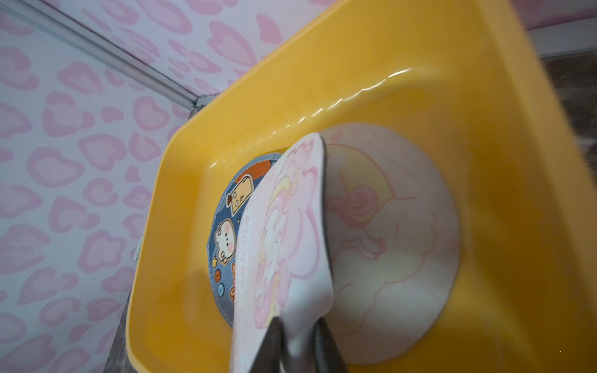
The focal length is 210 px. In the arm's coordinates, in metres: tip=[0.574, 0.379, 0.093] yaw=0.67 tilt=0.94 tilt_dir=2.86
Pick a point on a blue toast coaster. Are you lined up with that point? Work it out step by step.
Blue toast coaster: pixel (229, 219)
Where the gripper would land, going straight down: (357, 285)
Error right in the image ≈ -0.163 m
Error up in the image ≈ 0.052 m
Image right, in the arm's axes = (cos(yaw), sin(yaw)) = (cos(0.67), sin(0.67)) = (0.784, 0.621)
Image up, in the arm's axes = (-sin(yaw), cos(yaw)) = (-0.621, 0.784)
Move = error right × image right + error up × image up = -0.163 × (0.784, 0.621) + 0.052 × (-0.621, 0.784) = (-0.160, -0.060) m
Goal = tip + move = (0.574, 0.379) + (-0.160, -0.060) = (0.414, 0.319) m
Distance to move = √((-0.160)² + (-0.060)²) = 0.171 m
Lined up (within 0.02 m)? 0.171 ≥ 0.02, so no
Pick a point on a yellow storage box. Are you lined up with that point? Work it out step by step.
Yellow storage box: pixel (323, 64)
Where the gripper would land, going straight down: (357, 285)
Error right in the image ≈ -0.008 m
Error up in the image ≈ 0.159 m
Image right, in the arm's axes = (cos(yaw), sin(yaw)) = (cos(0.67), sin(0.67)) = (0.784, 0.621)
Image up, in the arm's axes = (-sin(yaw), cos(yaw)) = (-0.621, 0.784)
Move = error right × image right + error up × image up = -0.008 × (0.784, 0.621) + 0.159 × (-0.621, 0.784) = (-0.105, 0.120) m
Goal = tip + move = (0.574, 0.379) + (-0.105, 0.120) = (0.469, 0.499) m
Distance to move = √((-0.105)² + 0.120²) = 0.159 m
Lined up (within 0.02 m)? 0.159 ≥ 0.02, so no
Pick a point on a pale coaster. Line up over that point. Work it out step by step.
Pale coaster: pixel (387, 242)
Where the gripper would land, going straight down: (357, 285)
Error right in the image ≈ 0.021 m
Error up in the image ≈ 0.027 m
Image right, in the arm's axes = (cos(yaw), sin(yaw)) = (cos(0.67), sin(0.67)) = (0.784, 0.621)
Image up, in the arm's axes = (-sin(yaw), cos(yaw)) = (-0.621, 0.784)
Move = error right × image right + error up × image up = 0.021 × (0.784, 0.621) + 0.027 × (-0.621, 0.784) = (0.000, 0.034) m
Goal = tip + move = (0.574, 0.379) + (0.000, 0.034) = (0.574, 0.413) m
Distance to move = √(0.000² + 0.034²) = 0.034 m
Already lined up (within 0.02 m)? 0.034 ≥ 0.02, so no
